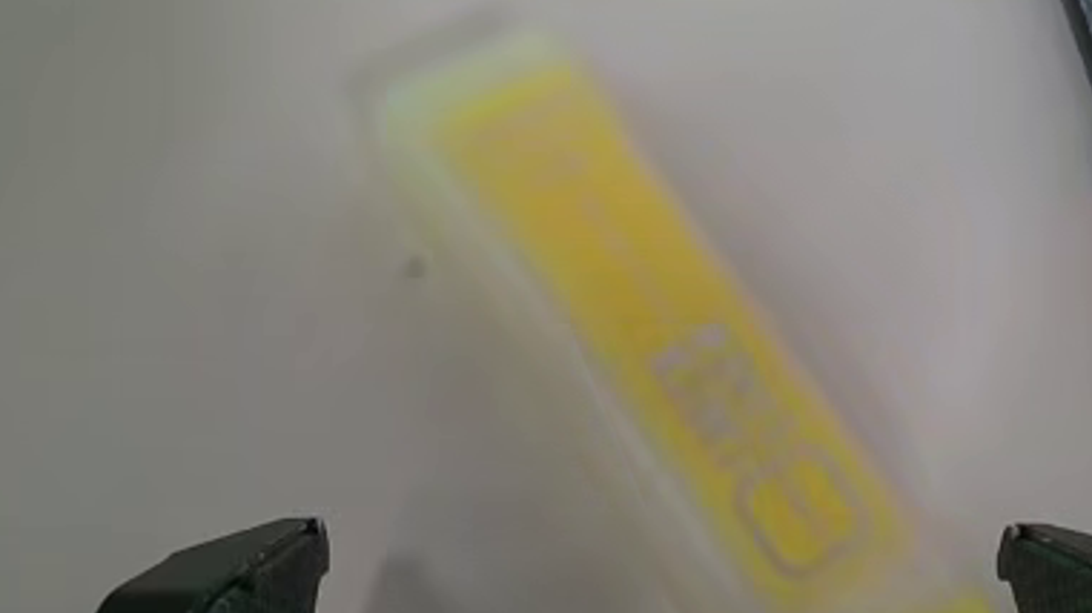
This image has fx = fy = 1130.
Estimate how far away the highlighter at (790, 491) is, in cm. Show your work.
Actual size ≈ 2.4 cm
Edge pixels: (665, 577), (859, 444)
Size in pixels = sqrt((859 - 665)^2 + (577 - 444)^2) = 235 px
Depth = focal length * actual size / size in pixels = 1130 * 2.4 / 235 = 11.5 cm
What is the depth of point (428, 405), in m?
0.120
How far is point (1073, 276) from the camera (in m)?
0.141
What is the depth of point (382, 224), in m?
0.125
